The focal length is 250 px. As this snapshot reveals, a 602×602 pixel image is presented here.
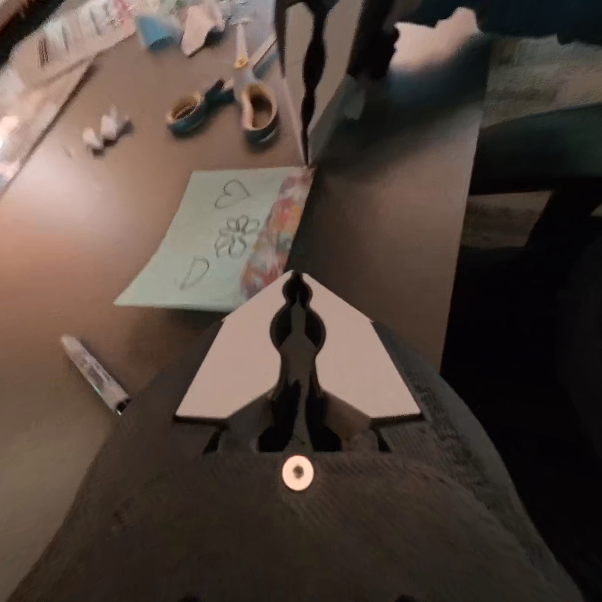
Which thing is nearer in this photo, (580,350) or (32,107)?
(580,350)

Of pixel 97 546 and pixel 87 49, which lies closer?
pixel 97 546

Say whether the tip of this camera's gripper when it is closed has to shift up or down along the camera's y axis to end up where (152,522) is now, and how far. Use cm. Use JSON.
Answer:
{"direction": "down", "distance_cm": 5.3}

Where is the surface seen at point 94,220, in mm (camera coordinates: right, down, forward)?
(-213, -83, 261)

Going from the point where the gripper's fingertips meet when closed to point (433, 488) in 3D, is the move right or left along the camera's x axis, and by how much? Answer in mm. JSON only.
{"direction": "right", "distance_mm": 25}

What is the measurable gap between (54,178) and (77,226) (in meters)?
0.101

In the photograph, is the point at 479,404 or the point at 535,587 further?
the point at 479,404

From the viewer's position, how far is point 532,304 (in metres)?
0.266

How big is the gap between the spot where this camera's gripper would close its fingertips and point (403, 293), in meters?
0.072

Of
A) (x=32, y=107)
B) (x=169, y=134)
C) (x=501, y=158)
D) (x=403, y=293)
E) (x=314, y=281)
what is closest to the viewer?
(x=314, y=281)

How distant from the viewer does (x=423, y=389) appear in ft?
0.234

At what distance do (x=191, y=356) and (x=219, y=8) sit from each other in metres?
0.480

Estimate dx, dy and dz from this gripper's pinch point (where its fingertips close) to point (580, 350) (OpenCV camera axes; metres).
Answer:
(0.235, 0.057, 0.060)

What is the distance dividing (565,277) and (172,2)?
65.9 centimetres

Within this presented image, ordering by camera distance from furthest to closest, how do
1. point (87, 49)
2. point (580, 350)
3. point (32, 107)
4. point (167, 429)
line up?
point (87, 49) → point (32, 107) → point (580, 350) → point (167, 429)

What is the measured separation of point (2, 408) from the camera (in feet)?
0.674

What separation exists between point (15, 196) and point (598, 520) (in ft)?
2.163

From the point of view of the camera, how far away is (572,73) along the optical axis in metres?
1.199

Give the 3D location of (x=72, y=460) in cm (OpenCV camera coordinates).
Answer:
(-16.1, 11.3, 17.8)

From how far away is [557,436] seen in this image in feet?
0.723

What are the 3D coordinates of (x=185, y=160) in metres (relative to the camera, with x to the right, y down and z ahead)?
(-0.121, -0.147, 0.264)

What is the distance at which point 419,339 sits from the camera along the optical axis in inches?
6.22

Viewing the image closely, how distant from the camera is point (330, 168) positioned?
22.0cm

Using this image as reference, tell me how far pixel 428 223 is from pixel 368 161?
78 mm

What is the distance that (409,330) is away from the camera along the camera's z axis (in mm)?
161

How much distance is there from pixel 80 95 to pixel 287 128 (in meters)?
0.342

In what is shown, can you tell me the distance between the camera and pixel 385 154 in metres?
0.213
